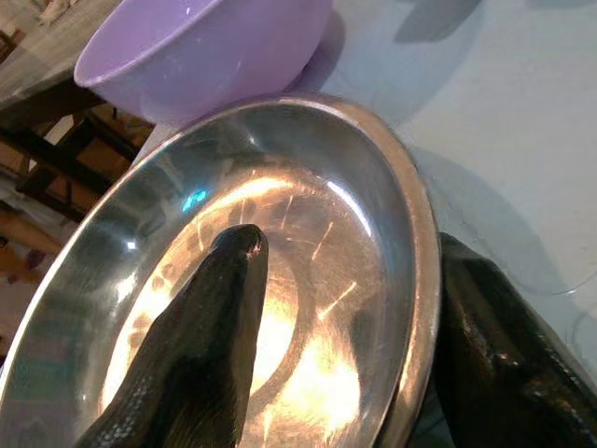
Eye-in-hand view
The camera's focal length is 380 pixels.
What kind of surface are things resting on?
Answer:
A pale, smooth tabletop
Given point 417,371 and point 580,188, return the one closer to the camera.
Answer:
point 417,371
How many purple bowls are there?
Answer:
There is one purple bowl.
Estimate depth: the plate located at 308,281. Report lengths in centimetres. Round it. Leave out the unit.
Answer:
13
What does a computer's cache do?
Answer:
Keeps often-used data quickly accessible
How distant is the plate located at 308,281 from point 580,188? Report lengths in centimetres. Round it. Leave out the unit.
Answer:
9
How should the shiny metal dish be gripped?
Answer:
Pinch it firmly by the rim and keep it level, since the smooth metal may slip.
